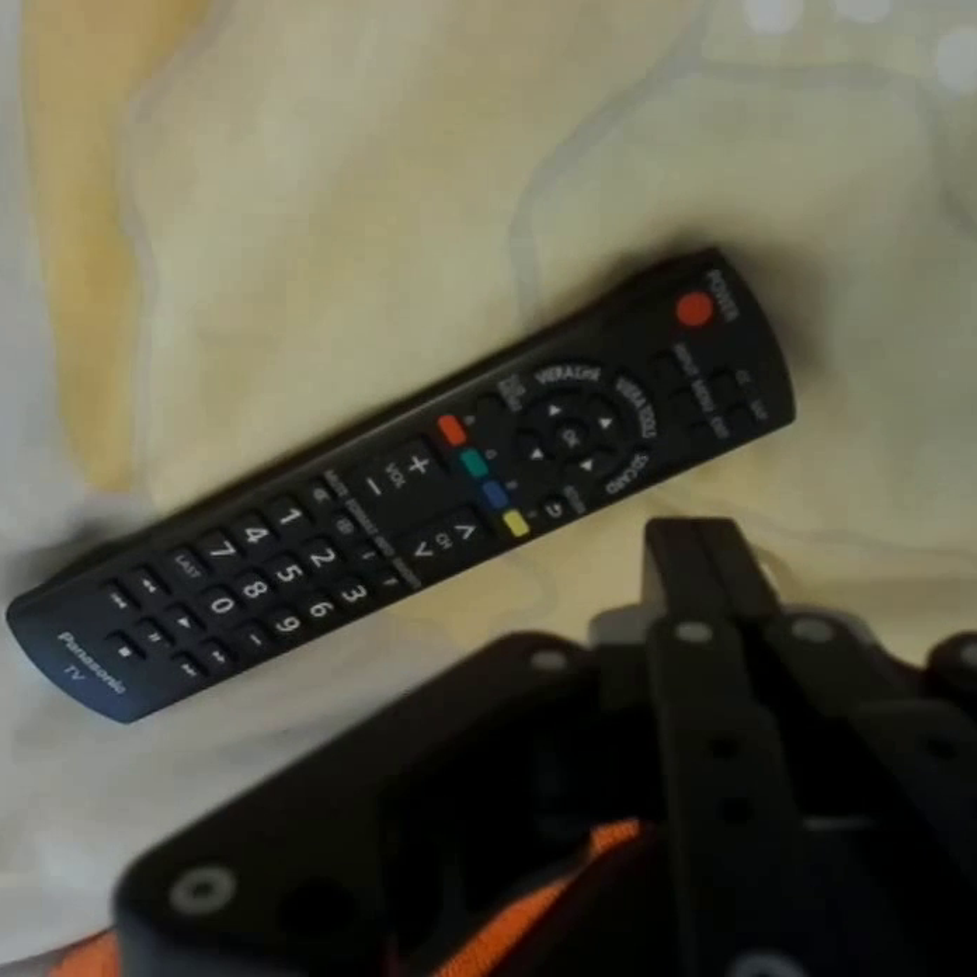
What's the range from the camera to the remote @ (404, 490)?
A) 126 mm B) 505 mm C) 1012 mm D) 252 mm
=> D)
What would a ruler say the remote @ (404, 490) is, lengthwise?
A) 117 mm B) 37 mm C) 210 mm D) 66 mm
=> C)
